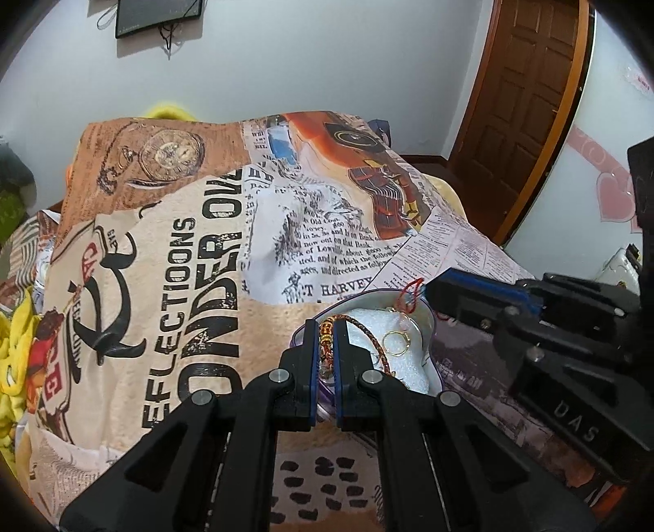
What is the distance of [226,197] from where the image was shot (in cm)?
24.3

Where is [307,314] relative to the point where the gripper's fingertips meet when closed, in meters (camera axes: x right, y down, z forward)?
(-0.015, 0.004, 0.060)

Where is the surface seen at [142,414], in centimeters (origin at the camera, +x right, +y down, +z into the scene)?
(-10.9, 8.8, 9.7)

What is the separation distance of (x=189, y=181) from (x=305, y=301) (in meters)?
0.303

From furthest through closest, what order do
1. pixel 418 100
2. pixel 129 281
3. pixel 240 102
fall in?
1. pixel 418 100
2. pixel 240 102
3. pixel 129 281

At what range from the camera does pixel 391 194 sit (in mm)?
351

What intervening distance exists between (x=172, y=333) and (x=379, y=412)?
152 mm

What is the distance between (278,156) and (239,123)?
26.1cm

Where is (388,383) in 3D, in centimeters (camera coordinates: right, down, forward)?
(2.0, 3.9, 7.4)

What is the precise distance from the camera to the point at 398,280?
0.735 ft

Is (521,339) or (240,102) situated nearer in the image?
(521,339)

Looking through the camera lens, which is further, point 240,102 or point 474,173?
point 474,173

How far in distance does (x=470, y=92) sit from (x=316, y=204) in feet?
6.714

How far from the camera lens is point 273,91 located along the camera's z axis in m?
1.039

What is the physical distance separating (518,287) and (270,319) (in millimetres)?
160

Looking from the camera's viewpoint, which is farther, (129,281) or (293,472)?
(129,281)

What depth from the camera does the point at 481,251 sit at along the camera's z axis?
10.52 inches

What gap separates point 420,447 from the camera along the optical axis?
0.155 feet

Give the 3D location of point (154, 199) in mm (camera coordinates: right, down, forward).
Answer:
(-257, -95, 301)

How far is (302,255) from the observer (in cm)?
22.4

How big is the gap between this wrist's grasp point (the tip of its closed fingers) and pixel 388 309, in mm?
69

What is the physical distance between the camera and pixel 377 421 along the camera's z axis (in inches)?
2.54

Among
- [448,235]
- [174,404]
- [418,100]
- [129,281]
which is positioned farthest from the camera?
[418,100]

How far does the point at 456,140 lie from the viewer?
1.717 metres

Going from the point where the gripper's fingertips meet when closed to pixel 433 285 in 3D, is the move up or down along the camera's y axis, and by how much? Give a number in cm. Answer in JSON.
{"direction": "up", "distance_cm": 2.4}

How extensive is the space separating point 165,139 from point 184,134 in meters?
0.040

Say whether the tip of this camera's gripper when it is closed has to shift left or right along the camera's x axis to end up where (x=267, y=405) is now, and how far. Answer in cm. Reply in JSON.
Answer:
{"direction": "left", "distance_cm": 1.8}
